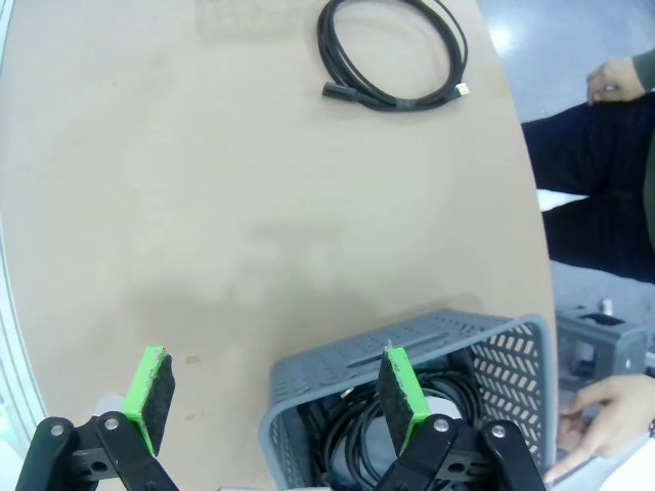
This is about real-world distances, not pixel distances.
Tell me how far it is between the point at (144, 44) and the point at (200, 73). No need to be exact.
Somewhere around 8 centimetres.
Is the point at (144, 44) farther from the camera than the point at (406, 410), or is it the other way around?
The point at (144, 44) is the more distant one.
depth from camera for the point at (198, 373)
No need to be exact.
Roughly 32 centimetres from the viewpoint.
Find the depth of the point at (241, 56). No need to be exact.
Roughly 33 centimetres from the viewpoint.
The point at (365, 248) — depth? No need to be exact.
Close to 35 centimetres.
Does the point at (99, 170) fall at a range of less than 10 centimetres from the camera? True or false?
false
